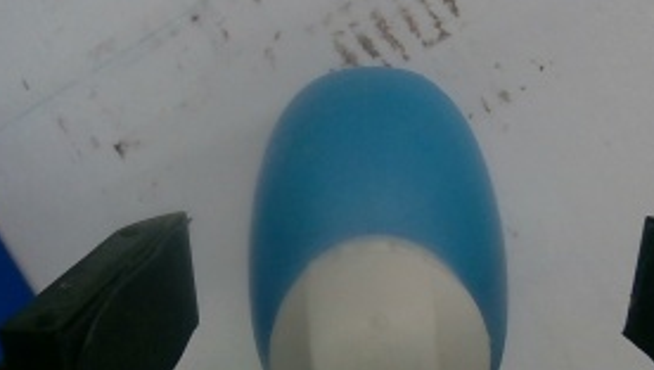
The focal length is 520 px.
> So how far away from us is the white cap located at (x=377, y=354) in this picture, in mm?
68 mm
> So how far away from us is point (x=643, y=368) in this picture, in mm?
255 mm
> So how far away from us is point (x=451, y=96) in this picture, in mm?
254 mm
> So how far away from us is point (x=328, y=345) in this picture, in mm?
70 mm
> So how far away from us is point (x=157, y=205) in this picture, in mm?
270 mm
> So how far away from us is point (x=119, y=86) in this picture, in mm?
268 mm
